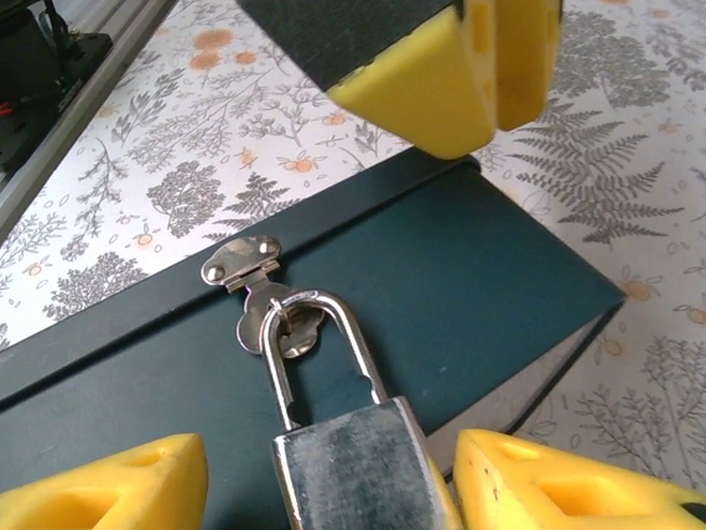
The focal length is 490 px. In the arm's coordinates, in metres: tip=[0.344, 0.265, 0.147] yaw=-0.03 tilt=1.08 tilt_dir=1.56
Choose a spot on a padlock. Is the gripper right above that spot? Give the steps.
Padlock: pixel (356, 476)
Going straight down, the gripper lands at: (330, 455)
Offset right in the picture ≈ 0.005 m
Offset up in the picture ≈ -0.005 m
Picture right, in the arm's axes = (cos(yaw), sin(yaw)) = (cos(-0.03), sin(-0.03)) = (1.000, -0.030)
Picture up, in the arm's axes = (-sin(yaw), cos(yaw)) = (0.030, 1.000)
Move = offset right * picture right + offset up * picture up = 0.005 * (1.000, -0.030) + (-0.005) * (0.030, 1.000) = (0.005, -0.005) m
Goal = tip + move = (0.344, 0.265) + (0.005, -0.005) = (0.349, 0.260) m
Length of the move = sqrt(0.005^2 + (-0.005)^2) = 0.007 m
Lined up (within 0.02 m)? 0.007 < 0.02, so yes
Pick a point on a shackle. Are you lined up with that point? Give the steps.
Shackle: pixel (352, 346)
Going straight down, the gripper lands at: (330, 455)
Offset right in the picture ≈ 0.005 m
Offset up in the picture ≈ 0.025 m
Picture right, in the arm's axes = (cos(yaw), sin(yaw)) = (cos(-0.03), sin(-0.03)) = (1.000, -0.030)
Picture up, in the arm's axes = (-sin(yaw), cos(yaw)) = (0.030, 1.000)
Move = offset right * picture right + offset up * picture up = 0.005 * (1.000, -0.030) + 0.025 * (0.030, 1.000) = (0.006, 0.025) m
Goal = tip + move = (0.344, 0.265) + (0.006, 0.025) = (0.350, 0.290) m
Length of the move = sqrt(0.006^2 + 0.025^2) = 0.026 m
Lined up (within 0.02 m)? 0.026 >= 0.02, so no
